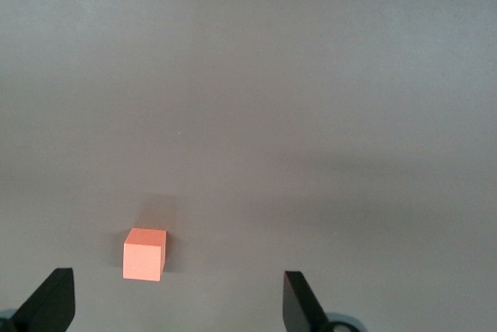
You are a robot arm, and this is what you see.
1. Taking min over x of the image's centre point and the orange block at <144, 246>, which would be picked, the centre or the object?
The object
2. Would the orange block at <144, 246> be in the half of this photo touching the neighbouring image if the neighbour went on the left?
Yes
